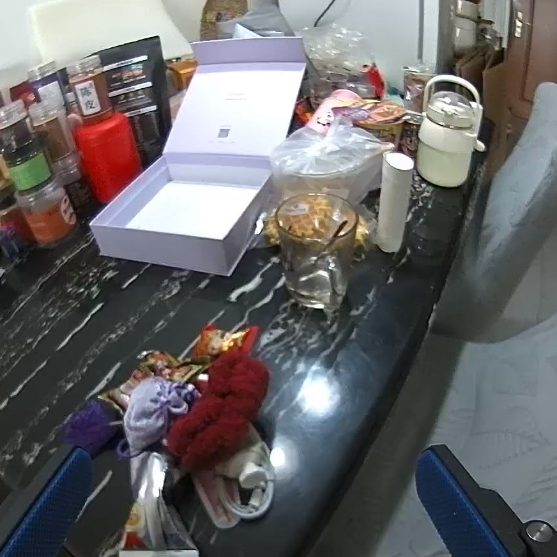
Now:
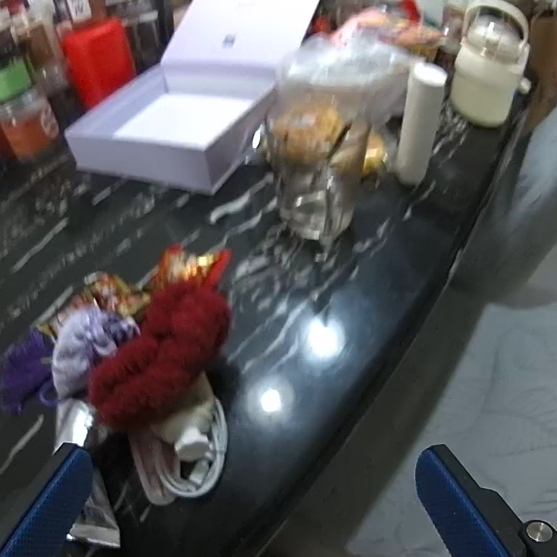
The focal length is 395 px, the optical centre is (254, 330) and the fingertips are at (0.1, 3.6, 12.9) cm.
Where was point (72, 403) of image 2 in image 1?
[148, 454]
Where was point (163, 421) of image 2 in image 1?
[227, 460]
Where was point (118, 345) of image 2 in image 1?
[189, 404]
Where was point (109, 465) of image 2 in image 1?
[178, 502]
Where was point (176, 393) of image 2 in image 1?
[241, 435]
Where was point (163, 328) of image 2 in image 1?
[224, 388]
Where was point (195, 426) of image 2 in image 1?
[252, 461]
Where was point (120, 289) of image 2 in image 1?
[171, 362]
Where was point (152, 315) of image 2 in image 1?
[214, 379]
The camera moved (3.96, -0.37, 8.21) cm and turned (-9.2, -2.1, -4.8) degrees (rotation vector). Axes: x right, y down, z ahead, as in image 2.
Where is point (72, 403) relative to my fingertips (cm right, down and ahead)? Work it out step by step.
In image 1: (148, 454)
Lens distortion: too large to triangulate
Estimated depth ≈ 24.9 cm
Right of the camera ≈ -12.6 cm
Down from the camera ≈ 5.1 cm
Offset = (right, down, depth) − fingertips = (-12.6, 5.1, 24.9) − (0.1, 3.6, 12.9) = (-12.7, 1.5, 12.0) cm
Between the fingers? no
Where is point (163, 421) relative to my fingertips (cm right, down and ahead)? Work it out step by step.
In image 1: (227, 460)
Lens distortion: small
With the camera's turn undone = (227, 460) rotated by (9.2, 2.1, 4.8) degrees = (235, 391)
Shift in x = 235 − 163 = 72 px
Pixels from centre = 235 − 254 = -19 px
Depth = (focal length × move right − pixels from centre × move ahead) ÷ shift = (395 × 3.96 − (-19) × 8.21) ÷ 72 = (1564.2 − (-155.99)) ÷ 72 = 1720.19 ÷ 72 = 23.9 cm
Right of the camera ≈ -5.7 cm
Down from the camera ≈ 5.7 cm
Offset = (right, down, depth) − fingertips = (-5.7, 5.7, 23.9) − (0.1, 3.6, 12.9) = (-5.8, 2.1, 11.0) cm
Between the fingers? no
